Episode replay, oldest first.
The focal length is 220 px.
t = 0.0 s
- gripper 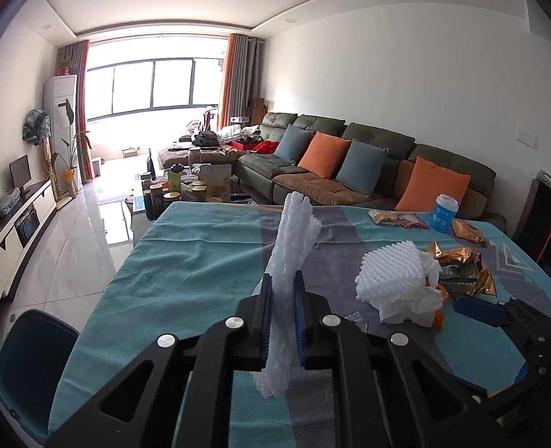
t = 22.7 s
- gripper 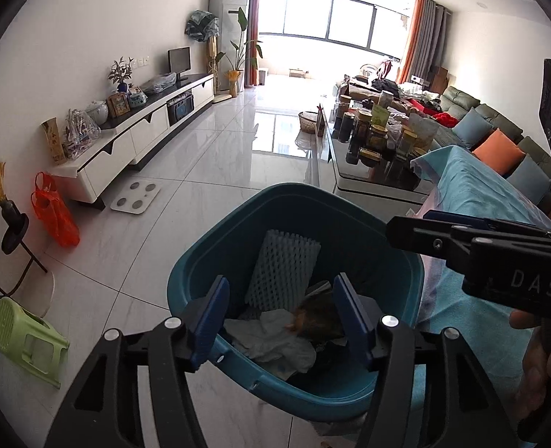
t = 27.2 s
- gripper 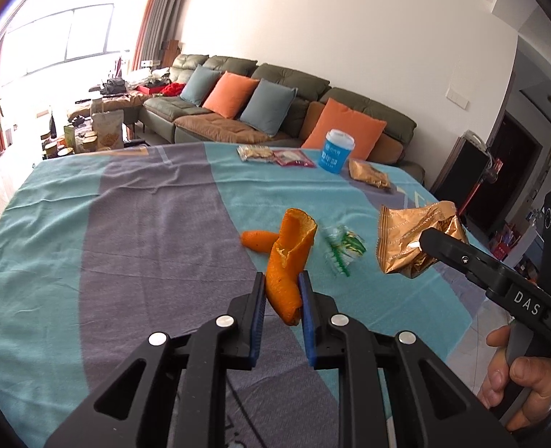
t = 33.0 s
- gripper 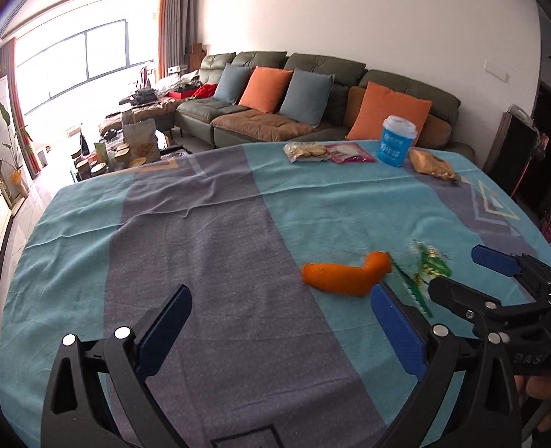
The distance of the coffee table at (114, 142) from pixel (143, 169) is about 1.0 meters.
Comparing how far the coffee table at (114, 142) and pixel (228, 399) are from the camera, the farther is the coffee table at (114, 142).
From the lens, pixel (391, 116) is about 0.3 meters away.
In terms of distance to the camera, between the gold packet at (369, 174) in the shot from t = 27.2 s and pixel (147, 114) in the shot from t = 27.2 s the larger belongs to pixel (147, 114) in the shot from t = 27.2 s.
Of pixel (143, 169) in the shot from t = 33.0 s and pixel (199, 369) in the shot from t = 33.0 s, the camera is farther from pixel (143, 169) in the shot from t = 33.0 s.
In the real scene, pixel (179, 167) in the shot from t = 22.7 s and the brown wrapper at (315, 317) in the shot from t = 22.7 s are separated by 1.5 meters, point to point.
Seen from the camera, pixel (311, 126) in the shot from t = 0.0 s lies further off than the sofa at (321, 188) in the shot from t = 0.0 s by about 0.7 meters.
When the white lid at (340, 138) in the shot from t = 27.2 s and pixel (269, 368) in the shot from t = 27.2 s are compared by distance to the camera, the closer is pixel (269, 368) in the shot from t = 27.2 s.
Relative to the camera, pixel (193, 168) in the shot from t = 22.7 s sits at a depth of 1.4 meters.
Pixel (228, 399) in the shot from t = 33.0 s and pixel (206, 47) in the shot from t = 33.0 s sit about 3.8 meters from each other.
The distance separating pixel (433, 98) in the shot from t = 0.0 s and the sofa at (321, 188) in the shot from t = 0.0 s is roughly 1.3 meters.
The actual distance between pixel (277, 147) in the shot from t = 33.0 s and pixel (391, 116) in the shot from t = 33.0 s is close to 0.2 meters.
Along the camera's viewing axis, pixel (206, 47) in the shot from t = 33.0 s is 2.5 meters out.
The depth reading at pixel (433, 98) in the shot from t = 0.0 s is 1.2 meters.
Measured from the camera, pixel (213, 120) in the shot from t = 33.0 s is 1.5 meters away.
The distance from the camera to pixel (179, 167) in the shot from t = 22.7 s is 1.4 meters.
